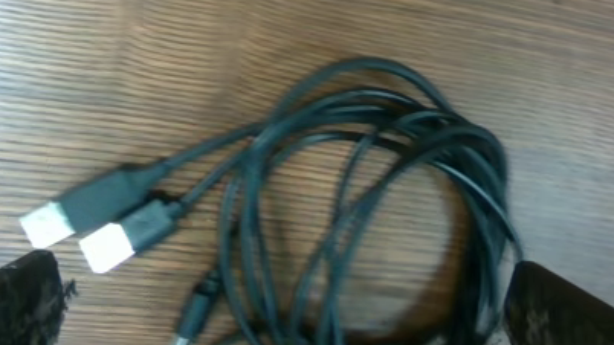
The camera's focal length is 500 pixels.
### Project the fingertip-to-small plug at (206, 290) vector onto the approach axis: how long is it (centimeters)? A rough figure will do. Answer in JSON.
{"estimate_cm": 6}

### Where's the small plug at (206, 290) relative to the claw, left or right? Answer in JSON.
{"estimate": "left"}

